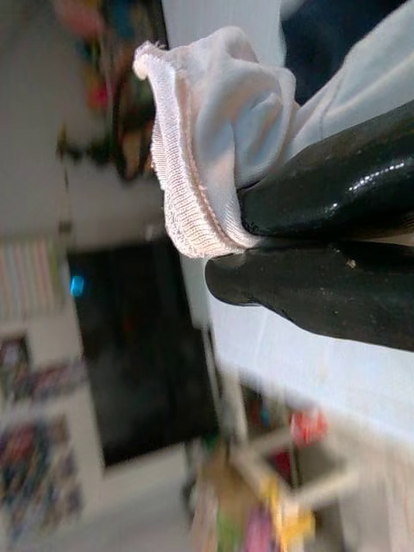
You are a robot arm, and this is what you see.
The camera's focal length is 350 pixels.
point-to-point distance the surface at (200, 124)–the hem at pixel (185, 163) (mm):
13
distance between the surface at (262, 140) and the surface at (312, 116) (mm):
19
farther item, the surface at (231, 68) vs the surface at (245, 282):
surface at (231, 68)
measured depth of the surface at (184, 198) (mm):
80
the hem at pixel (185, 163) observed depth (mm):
80
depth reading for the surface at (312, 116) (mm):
96
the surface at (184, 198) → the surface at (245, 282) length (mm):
24
